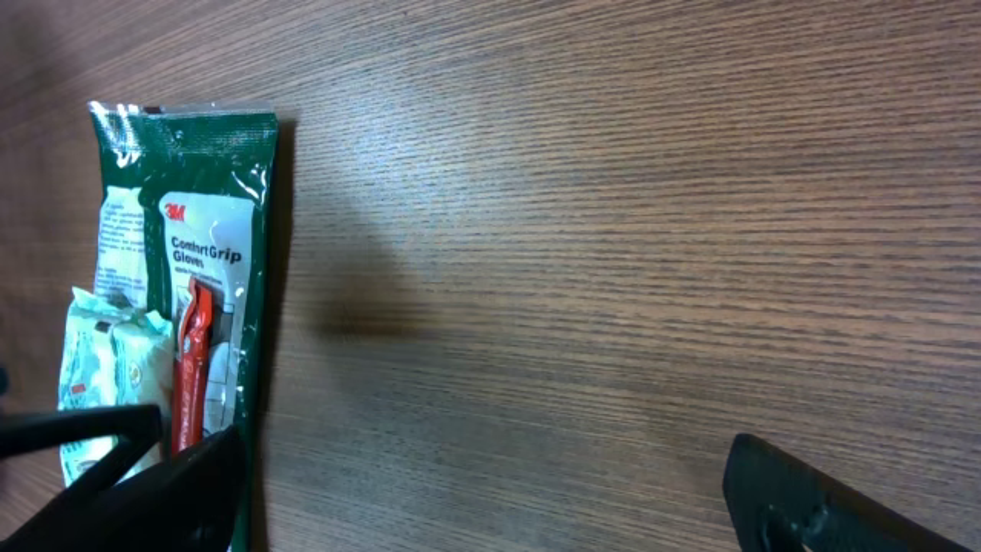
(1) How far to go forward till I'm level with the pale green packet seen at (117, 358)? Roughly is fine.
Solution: 125 mm
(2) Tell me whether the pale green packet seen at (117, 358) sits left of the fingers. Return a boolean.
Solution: true
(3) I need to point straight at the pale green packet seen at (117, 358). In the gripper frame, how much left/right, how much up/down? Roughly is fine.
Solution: 177 mm left and 63 mm down
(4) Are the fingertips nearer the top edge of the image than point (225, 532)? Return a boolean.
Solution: true
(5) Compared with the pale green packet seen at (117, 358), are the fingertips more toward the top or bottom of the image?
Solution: bottom
